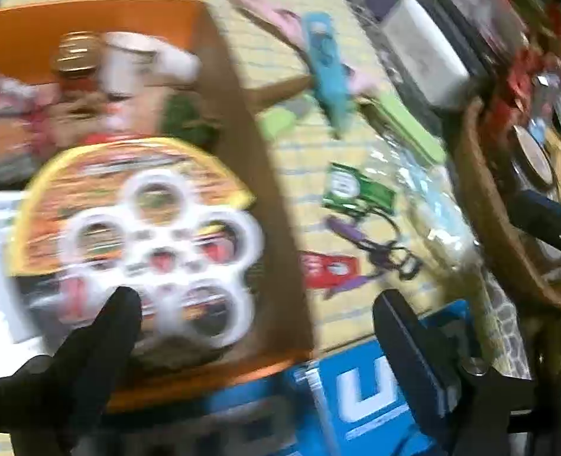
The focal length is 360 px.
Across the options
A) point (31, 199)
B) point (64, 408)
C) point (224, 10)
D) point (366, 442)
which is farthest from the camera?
point (224, 10)

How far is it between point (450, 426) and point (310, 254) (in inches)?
10.01

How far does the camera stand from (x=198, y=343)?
0.619ft

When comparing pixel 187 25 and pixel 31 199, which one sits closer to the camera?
pixel 31 199

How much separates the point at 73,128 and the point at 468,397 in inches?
11.56

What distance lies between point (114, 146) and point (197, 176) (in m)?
0.063

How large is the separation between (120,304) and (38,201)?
5.81 inches

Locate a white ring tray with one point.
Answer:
(160,248)

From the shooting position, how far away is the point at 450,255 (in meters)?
0.386

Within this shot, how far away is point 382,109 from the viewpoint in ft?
1.285

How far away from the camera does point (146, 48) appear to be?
25.6 cm

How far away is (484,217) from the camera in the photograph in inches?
14.79

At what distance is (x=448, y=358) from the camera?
8.3 centimetres

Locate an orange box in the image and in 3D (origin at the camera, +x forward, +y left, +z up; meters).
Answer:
(77, 24), at (0.241, 0.174, 0.172)

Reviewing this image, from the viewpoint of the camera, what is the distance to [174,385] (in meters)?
0.171

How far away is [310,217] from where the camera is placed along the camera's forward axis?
34.2 centimetres

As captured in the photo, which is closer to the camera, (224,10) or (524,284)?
(524,284)

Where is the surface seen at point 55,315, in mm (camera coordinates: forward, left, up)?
(175, 127, -53)

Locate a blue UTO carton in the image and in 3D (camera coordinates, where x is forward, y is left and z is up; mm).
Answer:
[325, 449], at (205, -31, -145)

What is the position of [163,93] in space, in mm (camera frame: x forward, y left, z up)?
(279, 98, 111)
